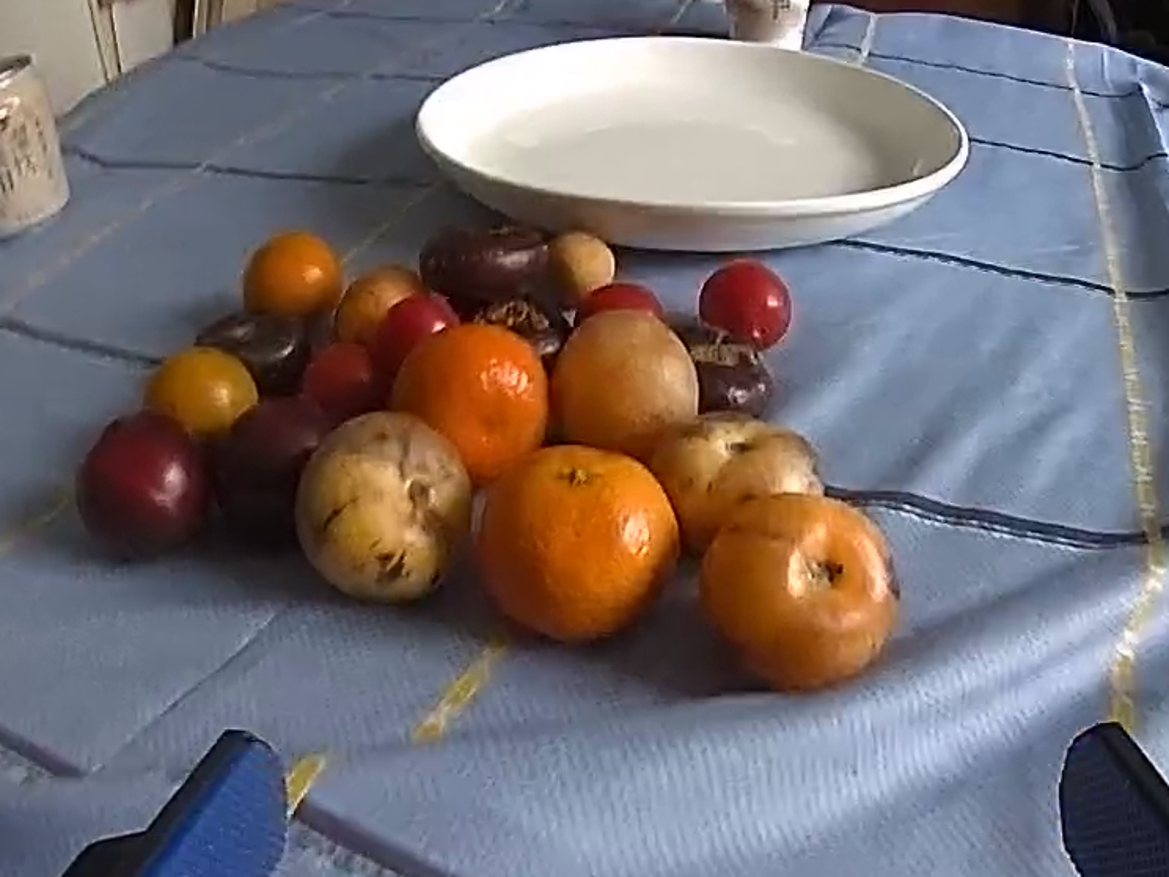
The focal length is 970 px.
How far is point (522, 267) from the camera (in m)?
0.31
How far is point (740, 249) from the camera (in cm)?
36.6
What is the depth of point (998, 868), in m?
0.18
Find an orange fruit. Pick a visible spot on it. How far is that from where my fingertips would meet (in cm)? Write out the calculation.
Where the fingertips would meet: pixel (685, 731), depth ≈ 12.9 cm
Orange fruit: pixel (579, 532), depth ≈ 21.3 cm
Ahead = object depth − fingertip depth = 21.3 − 12.9 = 8.4 cm
Right of the fingertips ≈ -2.3 cm
Down from the fingertips ≈ -2.2 cm
Straight-line distance = √(ahead² + right² + down²) = √(8.4² + (-2.3)² + (-2.2)²) = 9.0 cm
